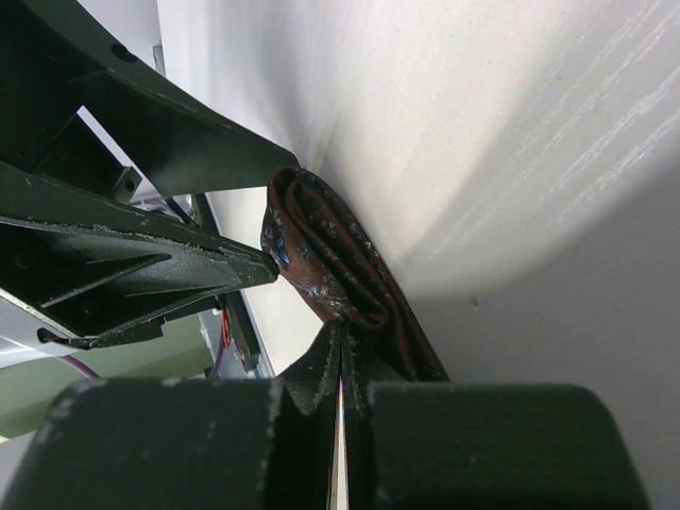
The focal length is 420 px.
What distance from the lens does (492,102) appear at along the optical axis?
0.283ft

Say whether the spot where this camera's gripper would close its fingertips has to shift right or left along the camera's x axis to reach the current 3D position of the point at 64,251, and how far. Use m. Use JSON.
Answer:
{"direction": "left", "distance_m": 0.094}

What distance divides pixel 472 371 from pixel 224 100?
0.236 m

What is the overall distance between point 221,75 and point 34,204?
17.3 centimetres

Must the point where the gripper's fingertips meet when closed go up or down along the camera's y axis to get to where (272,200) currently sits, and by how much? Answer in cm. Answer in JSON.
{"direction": "up", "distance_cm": 4.3}

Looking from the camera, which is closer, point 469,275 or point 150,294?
point 469,275

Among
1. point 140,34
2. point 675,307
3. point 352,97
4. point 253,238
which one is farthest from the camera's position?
point 140,34

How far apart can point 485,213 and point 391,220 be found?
0.041 m

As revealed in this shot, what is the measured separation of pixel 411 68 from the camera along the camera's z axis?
107 mm

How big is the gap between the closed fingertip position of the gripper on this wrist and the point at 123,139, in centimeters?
12.9

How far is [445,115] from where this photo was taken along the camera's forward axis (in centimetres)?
10.1

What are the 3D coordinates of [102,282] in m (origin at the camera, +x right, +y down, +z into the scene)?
(-0.087, 0.005, 0.144)

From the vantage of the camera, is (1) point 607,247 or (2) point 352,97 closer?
(1) point 607,247

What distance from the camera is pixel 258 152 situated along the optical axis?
182mm

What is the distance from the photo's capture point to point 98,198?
0.130 meters

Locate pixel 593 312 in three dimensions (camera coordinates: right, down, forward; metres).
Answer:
(0.050, 0.009, 0.079)

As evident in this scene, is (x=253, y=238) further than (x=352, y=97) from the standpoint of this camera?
Yes

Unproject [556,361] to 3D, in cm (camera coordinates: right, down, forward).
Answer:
(4.8, 2.1, 9.1)

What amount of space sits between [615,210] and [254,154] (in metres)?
0.149

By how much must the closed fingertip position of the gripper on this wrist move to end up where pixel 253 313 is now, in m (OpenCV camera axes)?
(-0.086, 0.027, 0.244)

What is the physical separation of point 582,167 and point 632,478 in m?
0.061

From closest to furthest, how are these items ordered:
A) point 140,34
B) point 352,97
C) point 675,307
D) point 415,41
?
point 675,307 < point 415,41 < point 352,97 < point 140,34

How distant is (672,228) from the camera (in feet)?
0.205

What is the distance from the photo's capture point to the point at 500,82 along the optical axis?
83 millimetres

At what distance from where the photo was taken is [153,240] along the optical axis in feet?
0.450

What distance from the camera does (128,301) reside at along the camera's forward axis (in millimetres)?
165

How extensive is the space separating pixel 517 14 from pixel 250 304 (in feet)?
1.167
